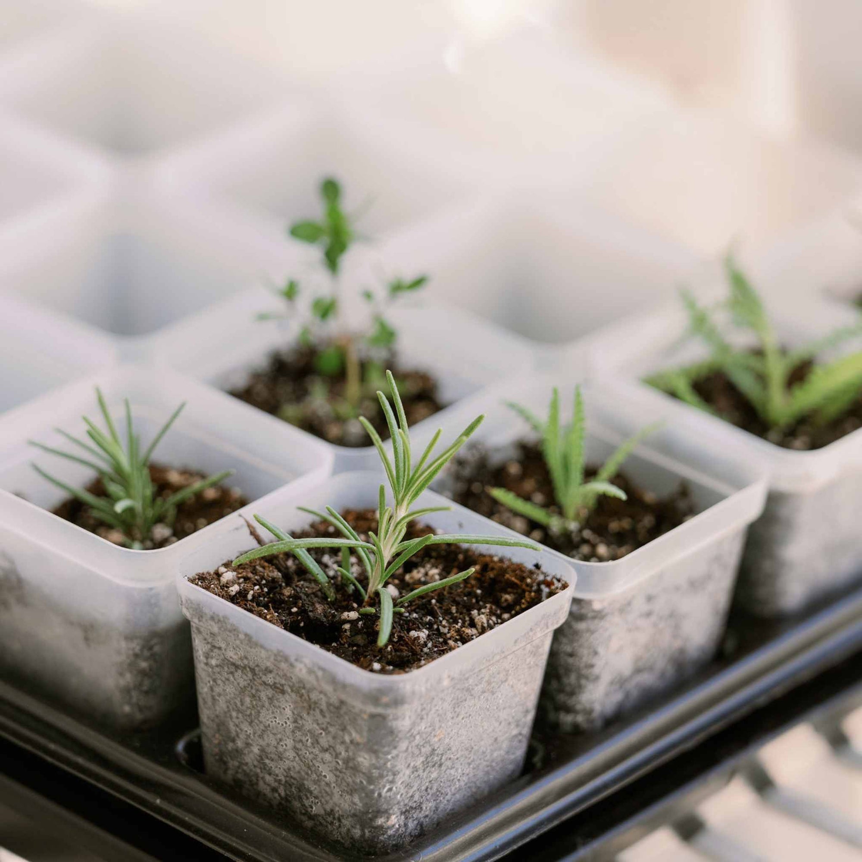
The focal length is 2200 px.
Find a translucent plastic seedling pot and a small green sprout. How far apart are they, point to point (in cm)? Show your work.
Translucent plastic seedling pot: pixel (351, 710), depth ≈ 45.9 cm
Small green sprout: pixel (388, 524), depth ≈ 48.3 cm
Gap in the image plane ≈ 3.9 cm
Depth gap = 48.3 - 45.9 = 2.4 cm
Distance = sqrt(gap in the image plane^2 + depth gap^2) = sqrt(3.9^2 + 2.4^2) = 4.6 cm
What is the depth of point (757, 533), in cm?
57.5
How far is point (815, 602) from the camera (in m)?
0.596
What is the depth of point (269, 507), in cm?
51.0
